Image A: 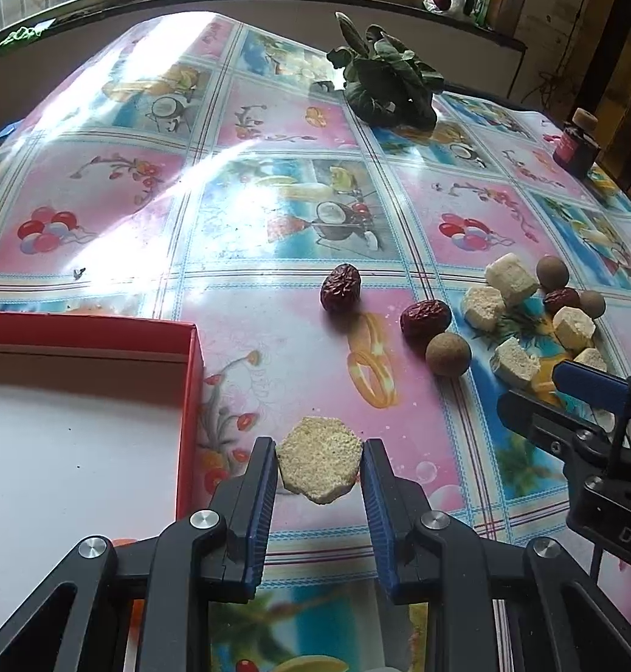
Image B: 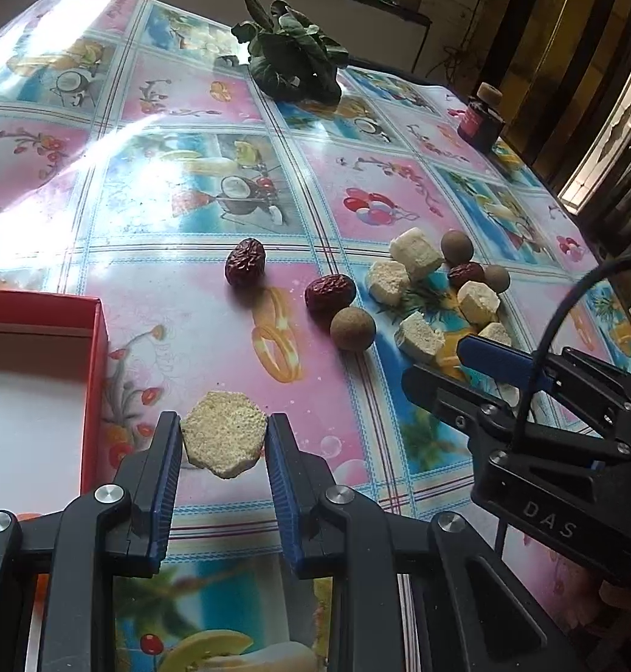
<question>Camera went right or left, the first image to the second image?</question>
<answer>right</answer>
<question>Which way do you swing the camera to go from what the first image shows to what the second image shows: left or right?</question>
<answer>right</answer>
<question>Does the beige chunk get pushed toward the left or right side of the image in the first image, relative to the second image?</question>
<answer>right</answer>
